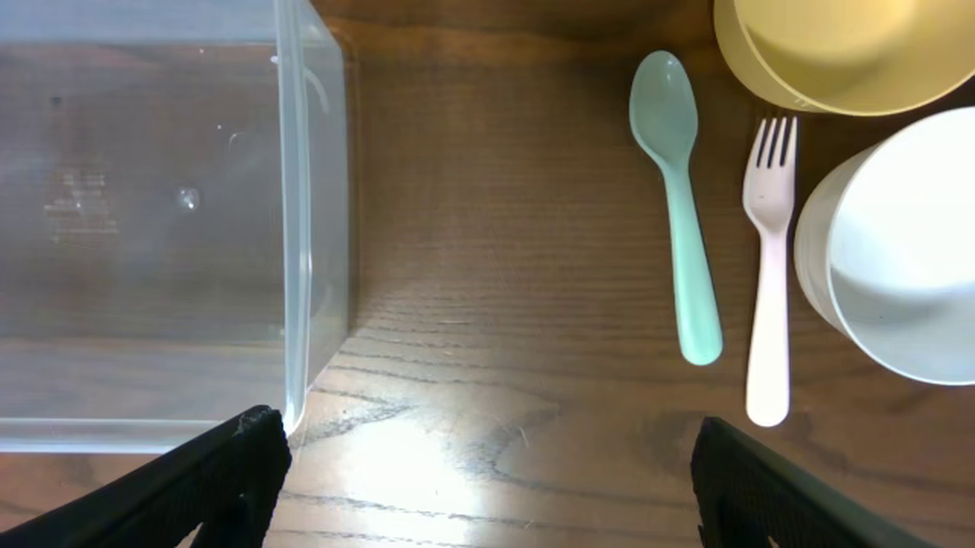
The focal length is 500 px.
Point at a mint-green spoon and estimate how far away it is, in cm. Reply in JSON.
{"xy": [661, 96], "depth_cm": 24.3}
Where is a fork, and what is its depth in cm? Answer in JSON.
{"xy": [770, 175], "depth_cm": 24.9}
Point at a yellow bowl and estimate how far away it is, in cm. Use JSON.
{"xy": [858, 58], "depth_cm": 24.4}
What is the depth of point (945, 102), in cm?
24.8
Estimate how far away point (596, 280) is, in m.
0.263
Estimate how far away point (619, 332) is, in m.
0.266
